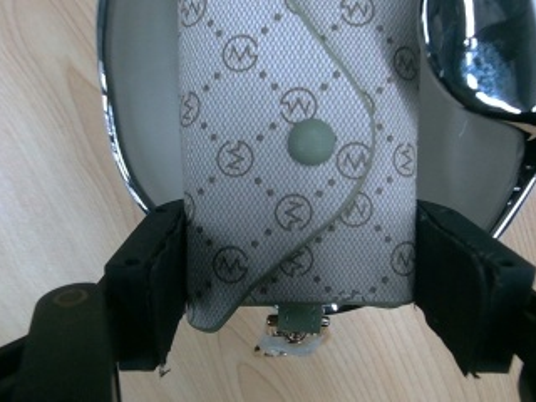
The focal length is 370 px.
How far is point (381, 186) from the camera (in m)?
0.083
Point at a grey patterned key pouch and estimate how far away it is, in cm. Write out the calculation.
Pixel: (298, 67)
Opposite edges: (184, 166), (415, 162)
Apparent size = sqrt((415 - 184)^2 + (166 - 162)^2) = 231 px
Physical size ≈ 5.3 cm
Depth = focal length * physical size / apparent size = 370 * 5.3 / 231 = 8.5 cm
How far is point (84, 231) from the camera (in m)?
0.191
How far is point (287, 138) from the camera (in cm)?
8.1
